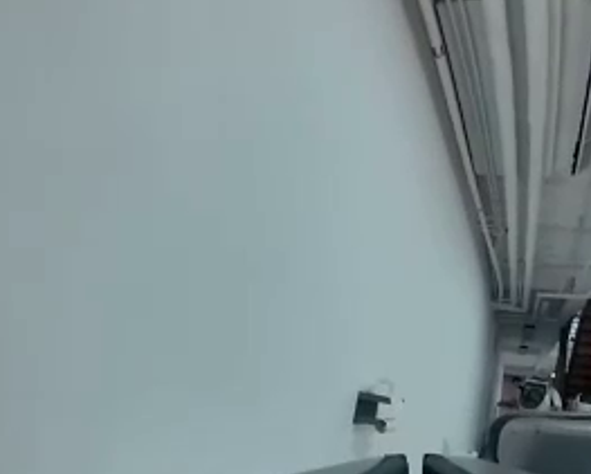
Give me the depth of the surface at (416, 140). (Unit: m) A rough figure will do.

1.35 m.

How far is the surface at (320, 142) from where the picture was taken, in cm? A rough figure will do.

81 cm.

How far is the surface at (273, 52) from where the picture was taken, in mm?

673 mm.

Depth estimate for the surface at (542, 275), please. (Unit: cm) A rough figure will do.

342 cm.

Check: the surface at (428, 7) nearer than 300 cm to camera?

Yes.

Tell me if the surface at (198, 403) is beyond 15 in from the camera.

Yes.

